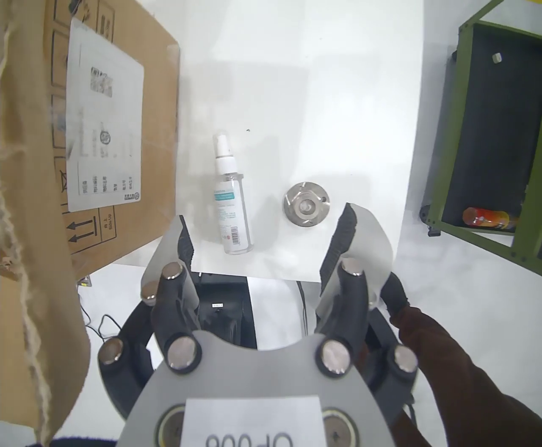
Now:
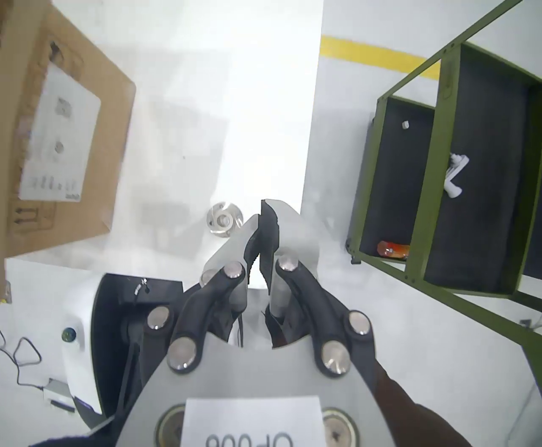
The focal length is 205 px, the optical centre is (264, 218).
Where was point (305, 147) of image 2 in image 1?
[415, 94]
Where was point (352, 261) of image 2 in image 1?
[429, 233]
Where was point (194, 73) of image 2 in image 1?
[249, 10]
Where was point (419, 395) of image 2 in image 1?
[494, 373]
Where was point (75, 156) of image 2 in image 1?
[125, 145]
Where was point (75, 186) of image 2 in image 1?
[133, 183]
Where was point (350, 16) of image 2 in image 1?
out of view
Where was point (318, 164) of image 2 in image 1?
hidden
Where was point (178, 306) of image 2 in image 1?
on the gripper
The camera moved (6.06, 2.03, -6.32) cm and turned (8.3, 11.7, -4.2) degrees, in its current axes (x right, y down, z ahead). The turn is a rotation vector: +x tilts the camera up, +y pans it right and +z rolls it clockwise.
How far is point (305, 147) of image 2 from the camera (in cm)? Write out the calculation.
In image 1: (415, 94)
Lens distortion: too large to triangulate
Depth ~ 31.8 cm
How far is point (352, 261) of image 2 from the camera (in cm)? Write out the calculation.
In image 1: (429, 233)
Lens distortion: too large to triangulate
Depth ~ 90.4 cm
